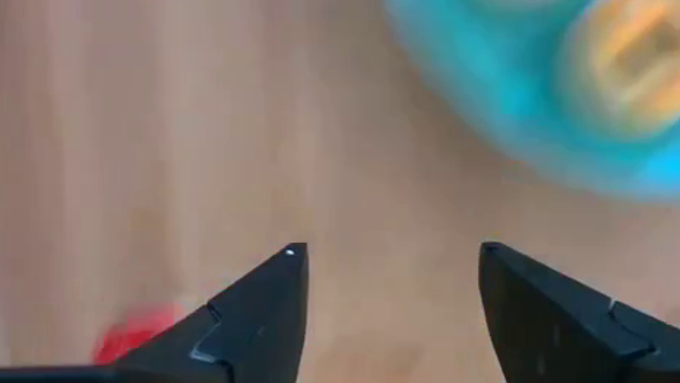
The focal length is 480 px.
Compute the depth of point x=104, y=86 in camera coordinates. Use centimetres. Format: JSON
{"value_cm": 18.2}
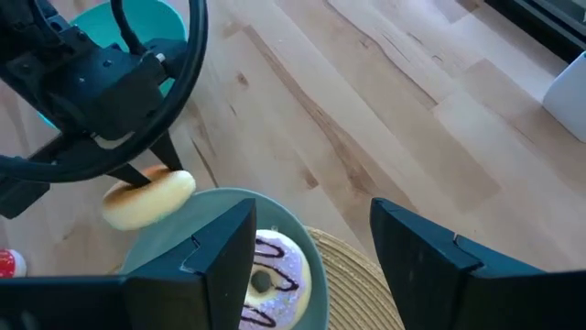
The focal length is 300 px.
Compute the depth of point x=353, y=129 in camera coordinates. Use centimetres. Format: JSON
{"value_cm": 30.1}
